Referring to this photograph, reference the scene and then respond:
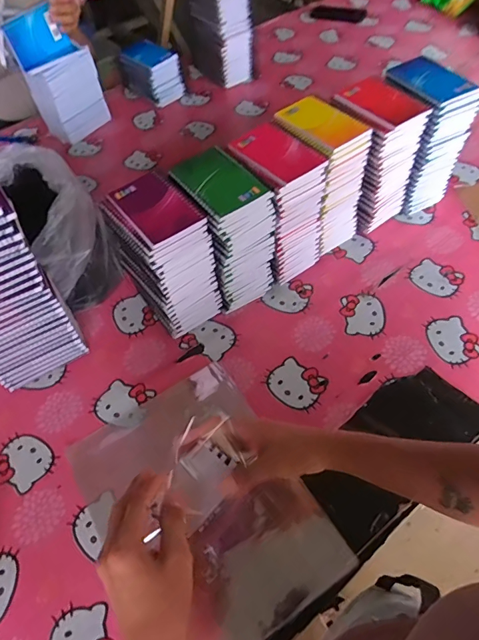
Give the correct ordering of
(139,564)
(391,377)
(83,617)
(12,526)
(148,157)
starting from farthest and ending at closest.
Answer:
(148,157) > (391,377) > (12,526) > (83,617) > (139,564)

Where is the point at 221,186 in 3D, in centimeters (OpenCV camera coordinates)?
(-2.4, -18.2, 58.0)

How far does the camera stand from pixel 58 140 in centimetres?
109.3

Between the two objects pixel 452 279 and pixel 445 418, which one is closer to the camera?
pixel 445 418

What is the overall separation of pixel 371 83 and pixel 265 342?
0.457 m

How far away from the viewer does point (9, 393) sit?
26.11 inches

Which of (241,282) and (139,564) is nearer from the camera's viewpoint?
(139,564)

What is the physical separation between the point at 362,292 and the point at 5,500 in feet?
2.042

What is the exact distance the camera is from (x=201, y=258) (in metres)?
0.603

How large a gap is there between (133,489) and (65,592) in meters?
0.232

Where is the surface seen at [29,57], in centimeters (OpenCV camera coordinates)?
(-46.1, -57.7, 93.9)

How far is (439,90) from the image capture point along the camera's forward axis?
691 millimetres

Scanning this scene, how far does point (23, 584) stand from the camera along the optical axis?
0.518m

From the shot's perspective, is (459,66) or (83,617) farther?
(459,66)

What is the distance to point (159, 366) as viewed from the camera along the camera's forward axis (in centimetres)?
67.7

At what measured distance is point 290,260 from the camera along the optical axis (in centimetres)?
72.4

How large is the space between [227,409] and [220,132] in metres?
0.734

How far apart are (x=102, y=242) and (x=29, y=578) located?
52.2 centimetres

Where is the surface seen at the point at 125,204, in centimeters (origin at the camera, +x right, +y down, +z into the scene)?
(-15.4, -15.5, 57.4)

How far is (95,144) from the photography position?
1.055m

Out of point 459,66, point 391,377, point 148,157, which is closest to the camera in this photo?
point 391,377

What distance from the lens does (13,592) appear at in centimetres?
51.4

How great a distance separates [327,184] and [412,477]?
43.0 centimetres
